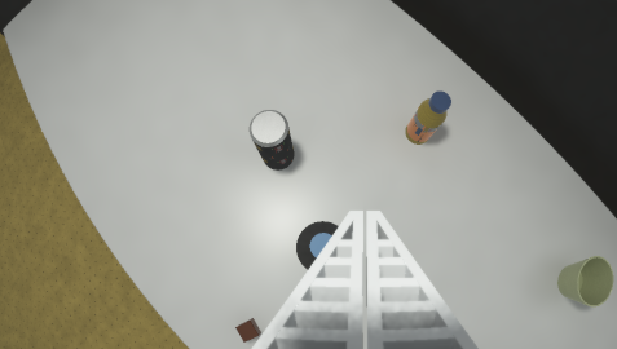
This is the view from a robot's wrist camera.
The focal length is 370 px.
(1) How far is the bottle at pixel (316, 243) from the can at pixel (272, 138)? Use centimeters. Just the number.
Solution: 15.4
(2) What depth does the camera see the cup at pixel (589, 282) at? Use centimeters. Just the number.
Solution: 52.2
(3) Depth to the cube at pixel (248, 330), please. Use centimeters. Just the number.
Solution: 52.7
(4) How far off is the can at pixel (272, 138) from whoever took this picture? Use centimeters. Just the number.
Solution: 48.1
(5) Quick one: depth of the bottle at pixel (316, 243)? Use centimeters. Just the number.
Solution: 40.5
(6) Report the depth value at the spot at pixel (435, 52). Use centimeters. Just the number.
Solution: 65.6
(7) does the spot at pixel (318, 63) exceed 30 centimeters in distance from the camera
Yes or no?
Solution: Yes
